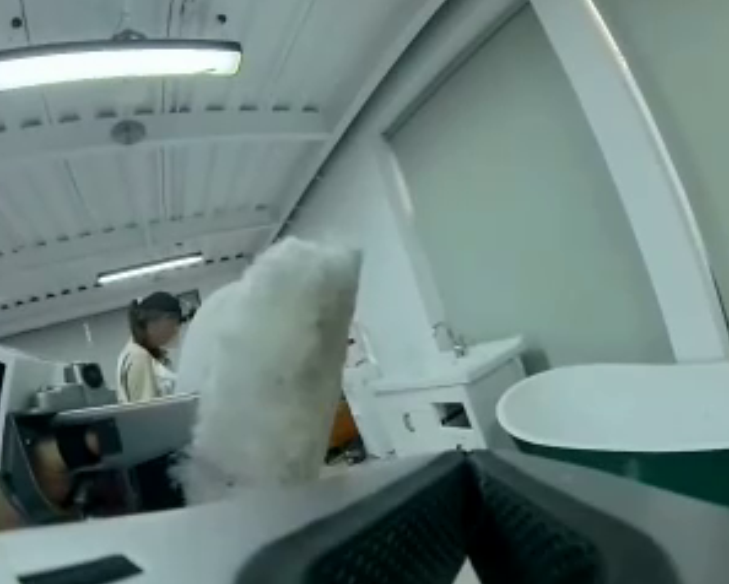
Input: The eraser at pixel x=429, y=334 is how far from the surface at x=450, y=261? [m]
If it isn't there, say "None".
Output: None
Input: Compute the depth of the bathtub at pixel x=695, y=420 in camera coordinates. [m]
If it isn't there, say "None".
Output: 1.02 m
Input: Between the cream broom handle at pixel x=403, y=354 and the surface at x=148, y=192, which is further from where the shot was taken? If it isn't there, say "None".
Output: None
